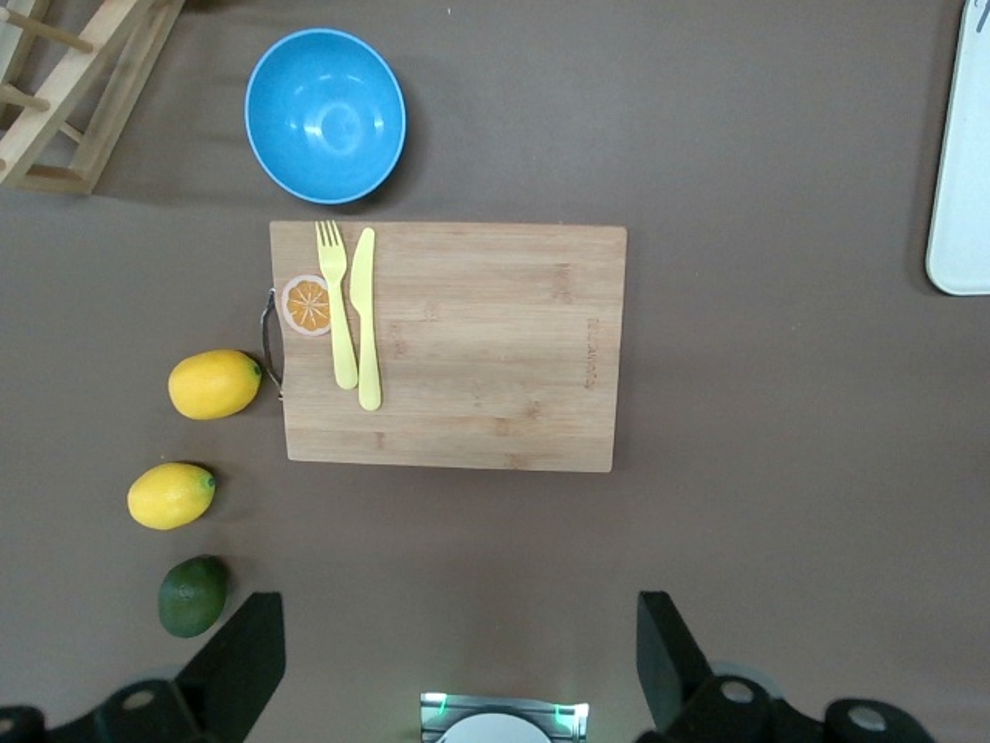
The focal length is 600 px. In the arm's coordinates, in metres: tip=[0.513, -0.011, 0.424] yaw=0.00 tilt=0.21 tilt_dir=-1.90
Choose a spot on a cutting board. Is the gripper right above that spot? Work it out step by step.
Cutting board: pixel (500, 316)
Going straight down, the gripper lands at: (517, 320)
Error right in the picture ≈ -0.016 m
Error up in the picture ≈ 0.004 m
Picture right, in the arm's axes = (cos(yaw), sin(yaw)) = (cos(0.00), sin(0.00)) = (1.000, 0.000)
Picture up, in the arm's axes = (-sin(yaw), cos(yaw)) = (0.000, 1.000)
Move = error right · picture right + error up · picture up = -0.016 · (1.000, 0.000) + 0.004 · (0.000, 1.000) = (-0.016, 0.004) m
Target = tip + move = (0.513, -0.011) + (-0.016, 0.004) = (0.497, -0.007) m
Distance to move = √((-0.016)² + 0.004²) = 0.016 m
Lined up (within 0.02 m)? 0.016 < 0.02, so yes
